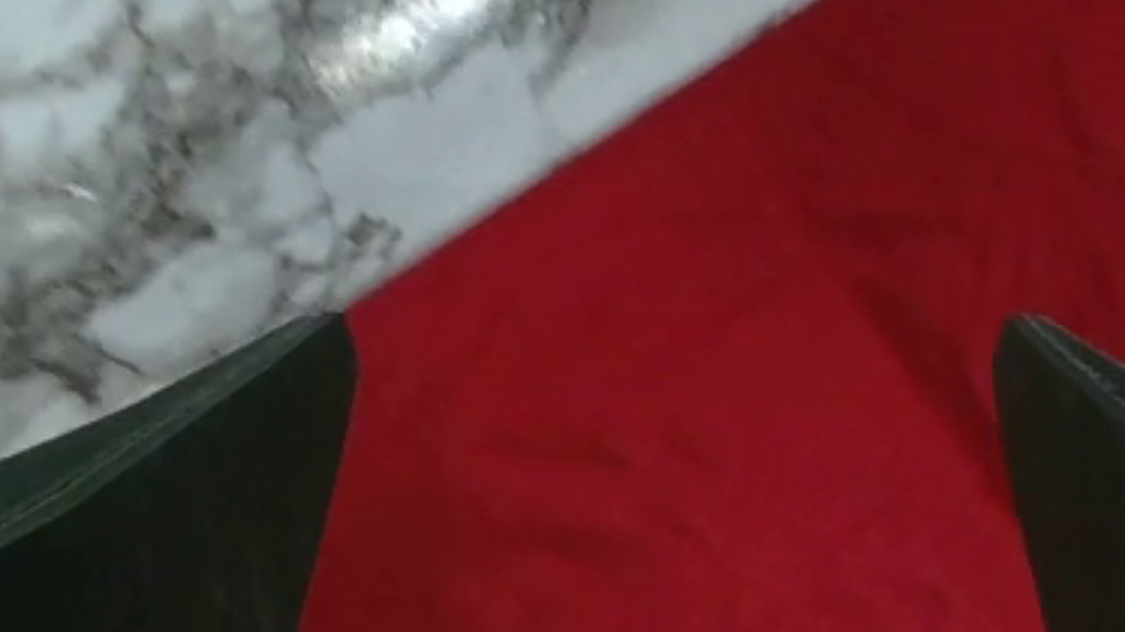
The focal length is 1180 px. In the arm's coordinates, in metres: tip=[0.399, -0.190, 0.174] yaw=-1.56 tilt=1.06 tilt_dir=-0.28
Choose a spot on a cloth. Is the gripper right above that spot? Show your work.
Cloth: pixel (675, 615)
Spot straight below the gripper: (410, 339)
Gap right in the picture ~ 0.072 m
Gap up in the picture ~ -0.073 m
Picture right, in the arm's axes = (cos(yaw), sin(yaw)) = (cos(-1.56), sin(-1.56)) = (0.011, -1.000)
Picture up, in the arm's axes = (-sin(yaw), cos(yaw)) = (1.000, 0.011)
Move = gap right * picture right + gap up * picture up = 0.072 * (0.011, -1.000) + (-0.073) * (1.000, 0.011) = (-0.072, -0.073) m
Goal = tip + move = (0.399, -0.190) + (-0.072, -0.073) = (0.327, -0.263) m
Length of the move = sqrt((-0.072)**2 + (-0.073)**2) = 0.103 m
Lined up (within 0.02 m)? 0.103 >= 0.02, so no
